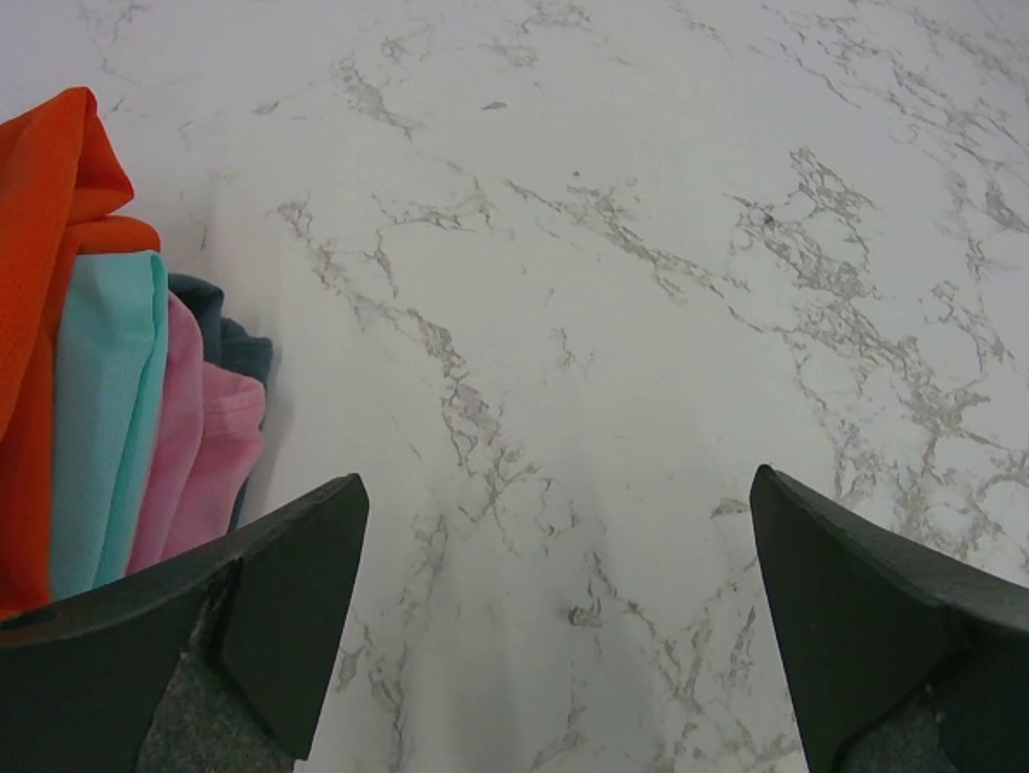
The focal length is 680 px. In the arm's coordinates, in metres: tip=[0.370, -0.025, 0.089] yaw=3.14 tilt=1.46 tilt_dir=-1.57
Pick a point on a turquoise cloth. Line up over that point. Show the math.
Turquoise cloth: pixel (110, 361)
Spot straight below the gripper: (557, 599)
Error right in the picture ~ -0.111 m
Error up in the picture ~ 0.035 m
Picture right, in the arm's axes = (cos(yaw), sin(yaw)) = (cos(3.14), sin(3.14)) = (-1.000, 0.002)
Picture up, in the arm's axes = (-sin(yaw), cos(yaw)) = (-0.002, -1.000)
Move = error right * picture right + error up * picture up = -0.111 * (-1.000, 0.002) + 0.035 * (-0.002, -1.000) = (0.111, -0.035) m
New position = tip + move = (0.370, -0.025) + (0.111, -0.035) = (0.481, -0.060) m
Length of the move = sqrt(0.111**2 + (-0.035)**2) = 0.116 m
Lined up before moving (within 0.02 m)? 0.116 >= 0.02, so no
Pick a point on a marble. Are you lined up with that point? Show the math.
Marble: pixel (582, 255)
Spot straight below the gripper: (557, 599)
Error right in the picture ~ 0.011 m
Error up in the picture ~ 0.144 m
Picture right, in the arm's axes = (cos(yaw), sin(yaw)) = (cos(3.14), sin(3.14)) = (-1.000, 0.002)
Picture up, in the arm's axes = (-sin(yaw), cos(yaw)) = (-0.002, -1.000)
Move = error right * picture right + error up * picture up = 0.011 * (-1.000, 0.002) + 0.144 * (-0.002, -1.000) = (-0.011, -0.144) m
New position = tip + move = (0.370, -0.025) + (-0.011, -0.144) = (0.359, -0.169) m
Length of the move = sqrt((-0.011)**2 + (-0.144)**2) = 0.144 m
Lined up (within 0.02 m)? 0.144 >= 0.02, so no
